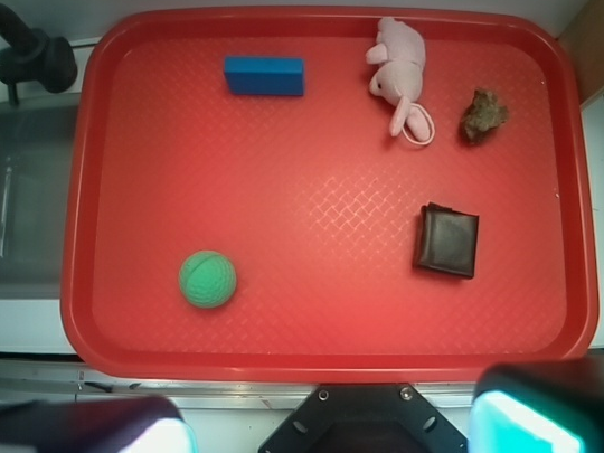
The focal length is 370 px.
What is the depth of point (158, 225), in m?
0.298
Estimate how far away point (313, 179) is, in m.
0.304
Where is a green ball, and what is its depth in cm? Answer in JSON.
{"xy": [206, 279], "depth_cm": 26.6}
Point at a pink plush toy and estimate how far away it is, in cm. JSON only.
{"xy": [398, 74], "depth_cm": 29.5}
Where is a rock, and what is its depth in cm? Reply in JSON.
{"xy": [485, 116], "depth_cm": 29.8}
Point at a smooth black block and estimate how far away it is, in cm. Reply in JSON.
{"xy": [446, 239], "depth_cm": 28.8}
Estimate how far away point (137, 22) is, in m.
0.298
